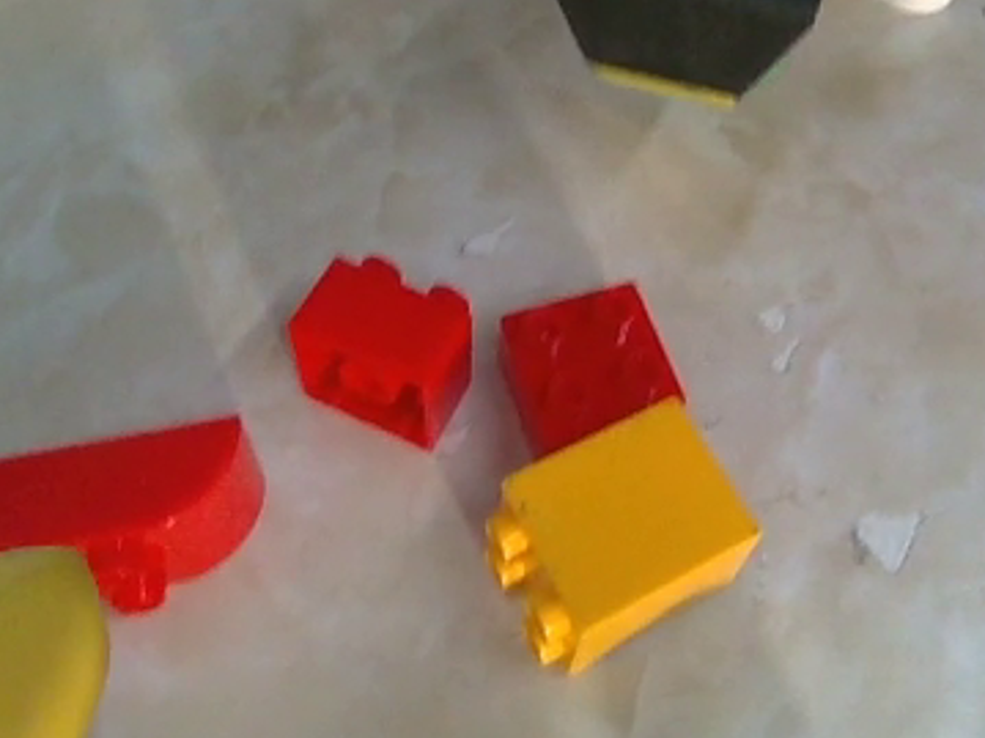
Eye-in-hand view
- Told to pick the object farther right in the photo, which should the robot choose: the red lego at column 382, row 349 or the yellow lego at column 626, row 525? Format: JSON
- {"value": "the yellow lego"}
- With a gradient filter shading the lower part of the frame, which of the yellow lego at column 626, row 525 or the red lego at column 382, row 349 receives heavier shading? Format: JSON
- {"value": "the yellow lego"}
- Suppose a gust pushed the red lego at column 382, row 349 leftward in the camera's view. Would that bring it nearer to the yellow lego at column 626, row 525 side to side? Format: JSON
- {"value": "no"}
